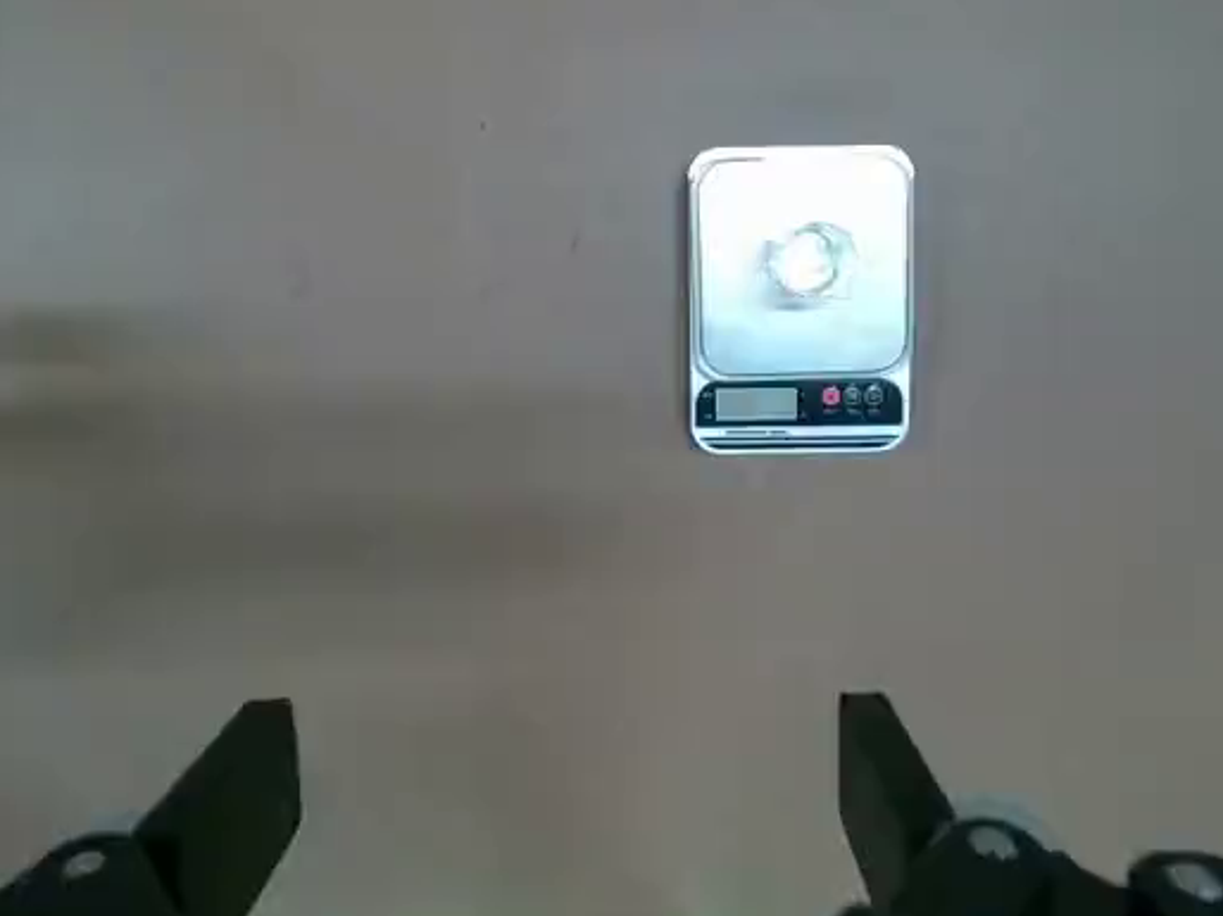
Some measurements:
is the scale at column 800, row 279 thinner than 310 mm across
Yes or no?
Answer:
Yes
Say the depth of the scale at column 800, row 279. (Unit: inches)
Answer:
Around 24 in
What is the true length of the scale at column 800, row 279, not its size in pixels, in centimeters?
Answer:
Around 20 cm
